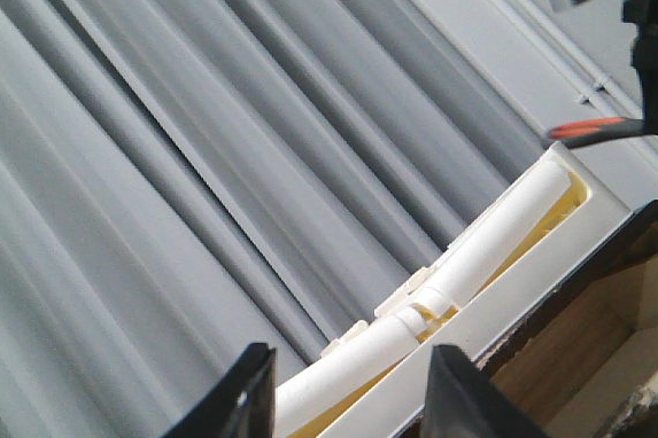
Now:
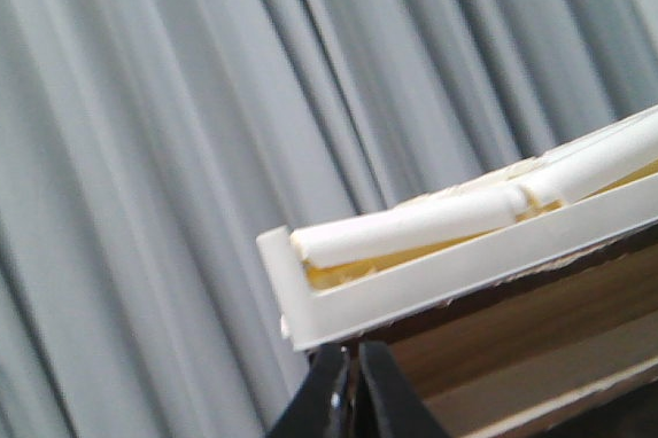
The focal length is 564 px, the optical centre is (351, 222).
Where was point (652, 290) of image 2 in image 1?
[588, 352]
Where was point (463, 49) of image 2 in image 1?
[354, 170]
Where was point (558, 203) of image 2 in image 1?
[454, 308]
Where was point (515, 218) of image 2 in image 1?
[417, 339]
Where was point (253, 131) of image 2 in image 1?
[178, 314]
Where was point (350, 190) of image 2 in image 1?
[294, 337]
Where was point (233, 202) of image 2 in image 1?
[177, 395]
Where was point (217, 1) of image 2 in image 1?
[108, 205]
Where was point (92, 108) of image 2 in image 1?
[6, 351]
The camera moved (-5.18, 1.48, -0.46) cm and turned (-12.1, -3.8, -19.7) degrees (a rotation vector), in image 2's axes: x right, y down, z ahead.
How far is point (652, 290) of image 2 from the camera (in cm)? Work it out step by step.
Match in image 1: (588, 352)
Lens distortion: small
Without the rotation = (588, 352) rotated by (12.1, 3.8, 19.7) degrees = (584, 312)
Disparity in x = 584 - 652 = -68 px
Pixels from centre = 584 - 351 = 233 px
Depth = (focal length * move right - pixels from centre * move ahead) / disparity = (564 * (-5.18) - 233 * (-0.46)) / (-68) = (-2921.52 - (-107.18)) / (-68) = -2814.34 / (-68) = 41.4 cm
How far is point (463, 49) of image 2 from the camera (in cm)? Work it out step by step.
Match in image 1: (354, 170)
Lens distortion: small
Without the rotation = (354, 170) rotated by (12.1, 3.8, 19.7) degrees = (431, 58)
Disparity in x = 431 - 463 = -32 px
Pixels from centre = 431 - 351 = 80 px
Depth = (focal length * move right - pixels from centre * move ahead) / disparity = (564 * (-5.18) - 80 * (-0.46)) / (-32) = (-2921.52 - (-36.8)) / (-32) = -2884.72 / (-32) = 90.1 cm
